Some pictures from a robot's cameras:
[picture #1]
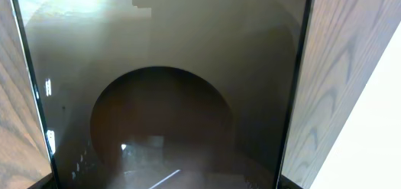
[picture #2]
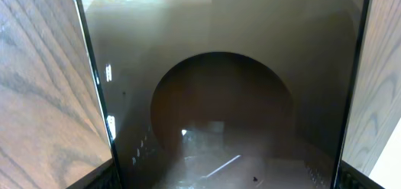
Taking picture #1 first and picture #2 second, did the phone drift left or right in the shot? right
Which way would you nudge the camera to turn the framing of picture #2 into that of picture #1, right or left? right
